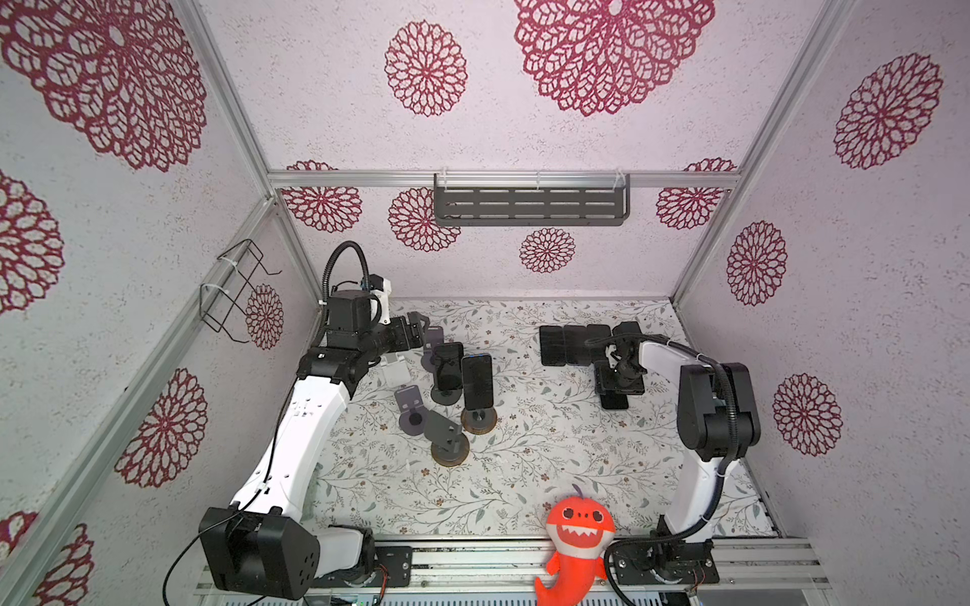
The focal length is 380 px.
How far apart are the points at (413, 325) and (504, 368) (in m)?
0.435
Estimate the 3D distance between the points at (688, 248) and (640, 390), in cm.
51.6
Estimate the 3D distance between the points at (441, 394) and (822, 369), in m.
0.840
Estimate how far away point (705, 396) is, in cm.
55.2
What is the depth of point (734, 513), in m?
0.824
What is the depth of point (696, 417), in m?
0.546
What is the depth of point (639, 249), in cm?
115.0
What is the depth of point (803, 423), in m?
0.804
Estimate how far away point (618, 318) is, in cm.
119.8
